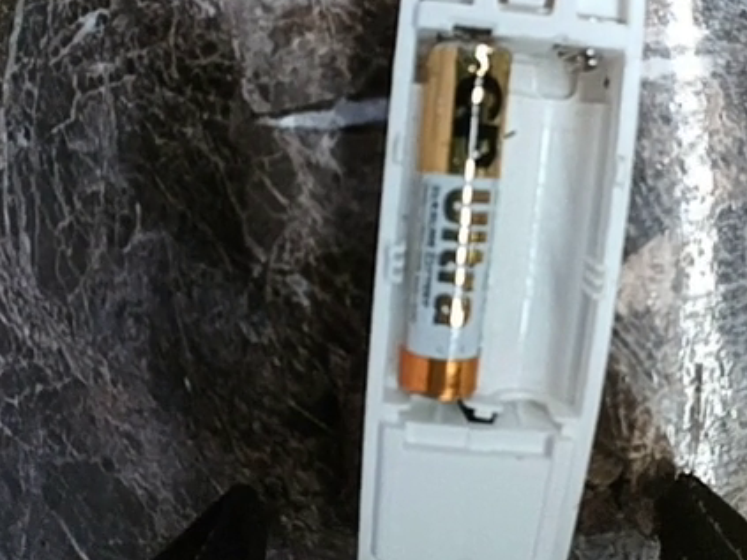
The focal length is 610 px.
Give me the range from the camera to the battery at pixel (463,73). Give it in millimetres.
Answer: About 69 millimetres
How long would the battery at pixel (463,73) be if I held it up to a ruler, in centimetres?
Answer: About 4.2 centimetres
